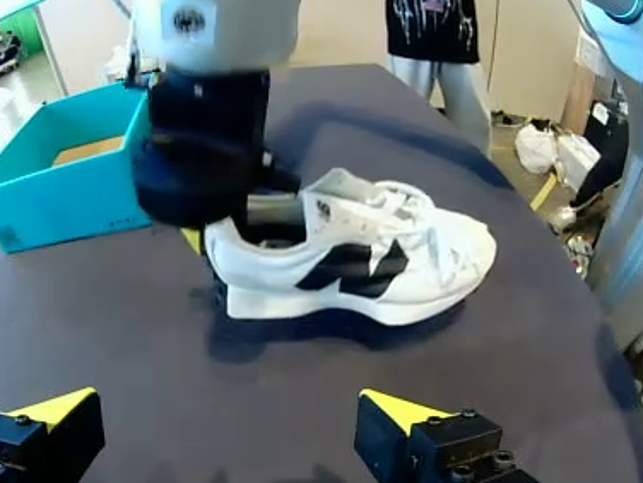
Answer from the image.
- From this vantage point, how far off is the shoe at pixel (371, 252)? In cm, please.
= 30.3
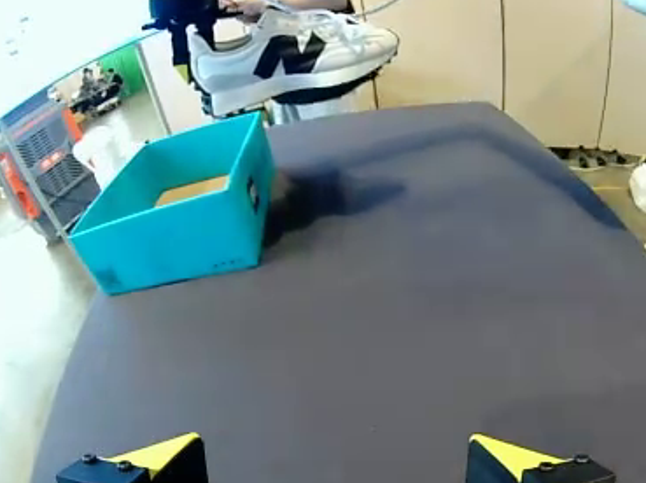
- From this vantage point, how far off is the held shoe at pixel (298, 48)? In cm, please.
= 44.0
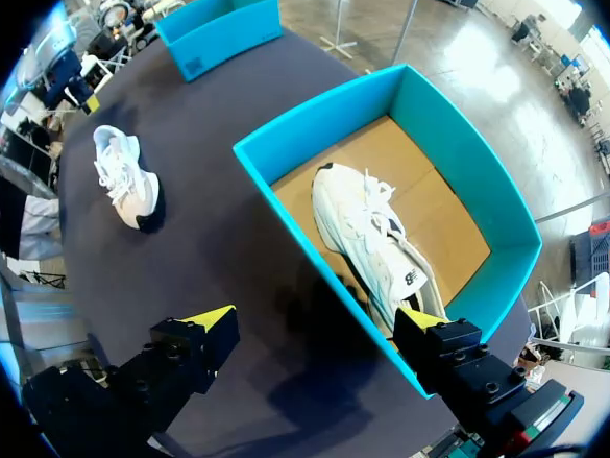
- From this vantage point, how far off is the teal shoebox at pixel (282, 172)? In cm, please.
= 34.8
